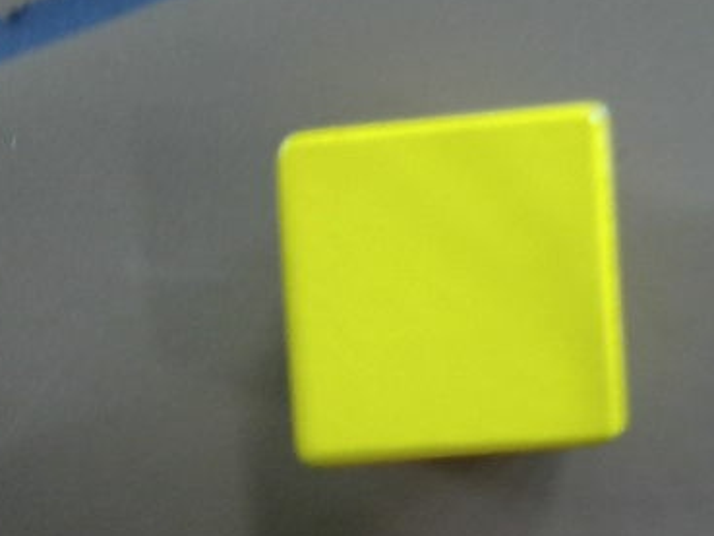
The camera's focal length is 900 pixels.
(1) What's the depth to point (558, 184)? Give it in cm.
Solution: 13.1 cm
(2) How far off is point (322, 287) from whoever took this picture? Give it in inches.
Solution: 5.3 in
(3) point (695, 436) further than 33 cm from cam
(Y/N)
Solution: N
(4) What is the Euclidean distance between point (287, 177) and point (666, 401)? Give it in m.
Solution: 0.092 m
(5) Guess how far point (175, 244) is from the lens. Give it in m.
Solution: 0.190 m
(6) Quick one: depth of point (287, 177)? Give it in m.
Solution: 0.136 m
